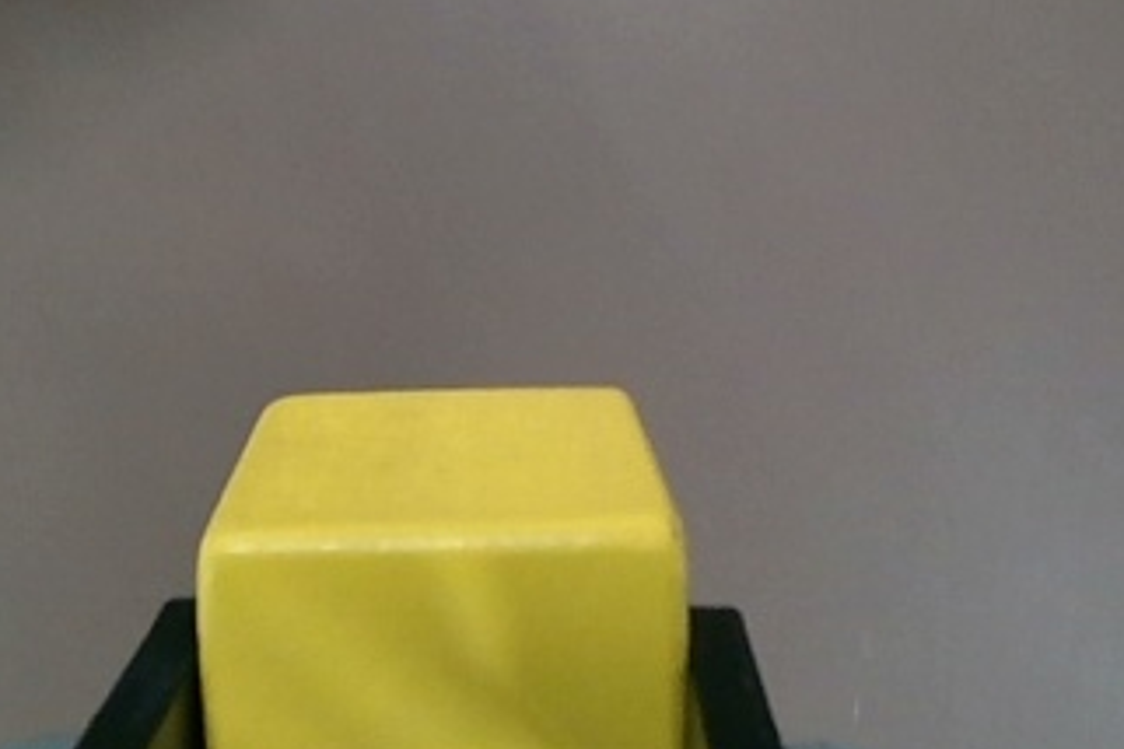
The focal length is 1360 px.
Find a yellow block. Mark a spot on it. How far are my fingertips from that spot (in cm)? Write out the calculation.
Where the fingertips would meet: pixel (462, 680), depth: about 16.4 cm
Yellow block: pixel (446, 593), depth: about 14.0 cm
Forward = object depth - fingertip depth = 14.0 - 16.4 = -2.4 cm
Right of the fingertips: about 0.0 cm
Down from the fingertips: about -1.8 cm
Distance = sqrt(forward^2 + right^2 + down^2) = sqrt((-2.4)^2 + 0.0^2 + (-1.8)^2) = 3.0 cm
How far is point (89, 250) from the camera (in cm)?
56.6
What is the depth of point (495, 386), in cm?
57.4
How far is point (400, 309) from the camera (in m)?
0.571
